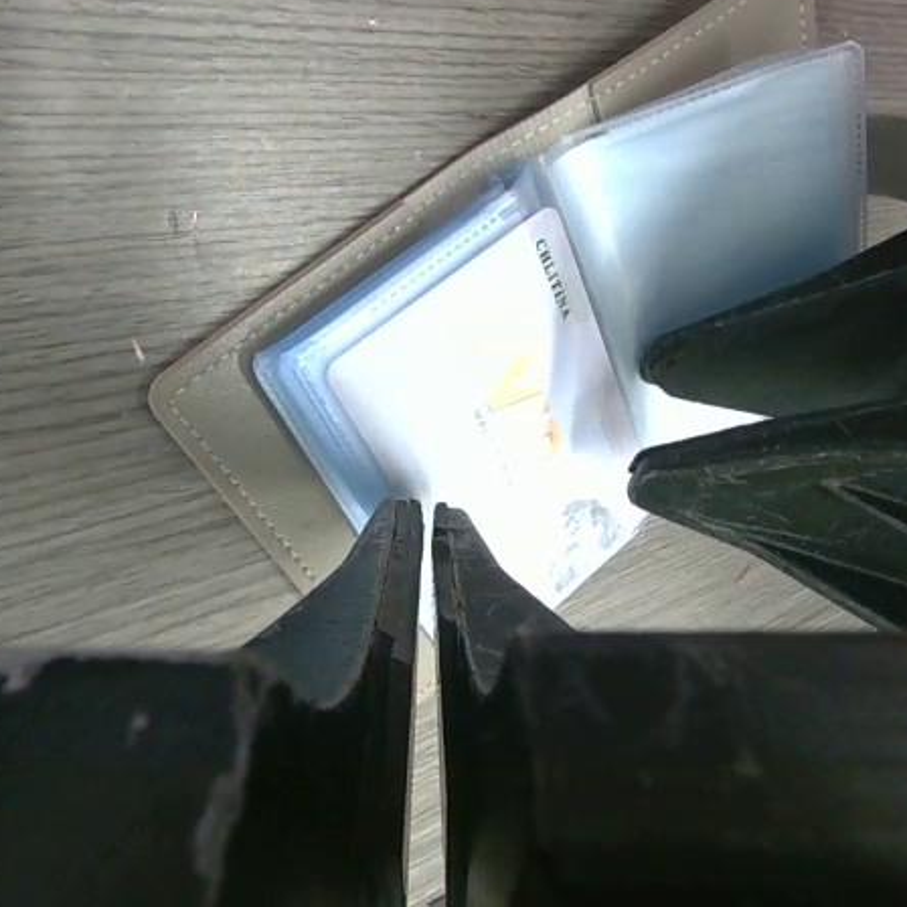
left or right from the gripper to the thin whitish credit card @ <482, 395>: right
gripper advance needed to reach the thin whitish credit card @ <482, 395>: 2.3 centimeters
